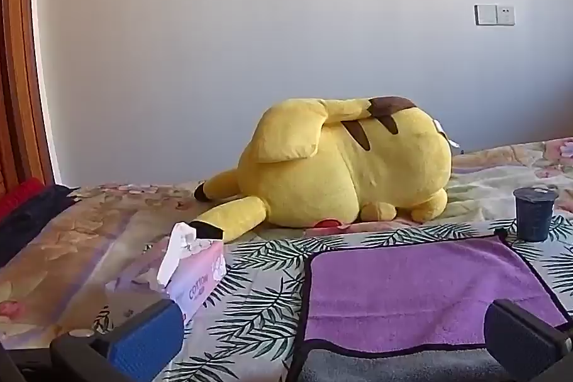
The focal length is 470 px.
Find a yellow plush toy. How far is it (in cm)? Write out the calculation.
Position in the image: (317, 160)
Edges: (315, 98), (327, 219)
Span in the image = sqrt((327 - 315)^2 + (219 - 98)^2) = 122 px
True span: about 21.2 cm
Distance from the camera = focal length * true span / span in the image = 470 * 21.2 / 122 = 81.7 cm
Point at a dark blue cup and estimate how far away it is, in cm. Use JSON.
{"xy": [533, 200], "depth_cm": 62.0}
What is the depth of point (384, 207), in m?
0.815
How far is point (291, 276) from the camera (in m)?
0.588
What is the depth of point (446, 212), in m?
0.842
